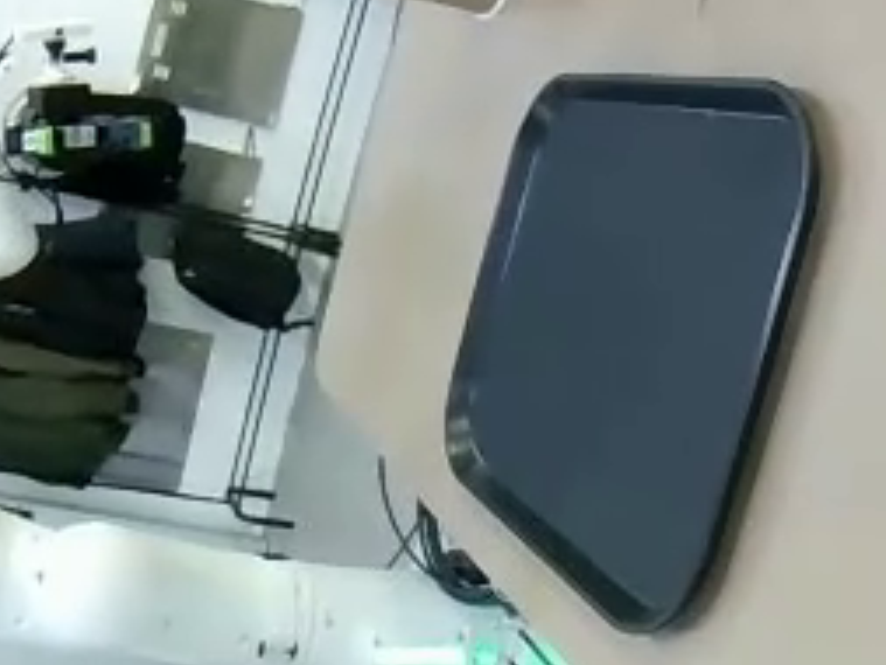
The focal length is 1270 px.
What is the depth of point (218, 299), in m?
4.208
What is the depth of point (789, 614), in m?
0.496
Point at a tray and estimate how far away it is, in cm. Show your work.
Position in the image: (653, 225)
Opposite edges: (561, 577), (689, 82)
Apparent size = sqrt((689 - 561)**2 + (577 - 82)**2) = 511 px
Physical size ~ 26.3 cm
Distance from the camera = focal length * physical size / apparent size = 1270 * 26.3 / 511 = 65.4 cm
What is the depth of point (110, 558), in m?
0.966
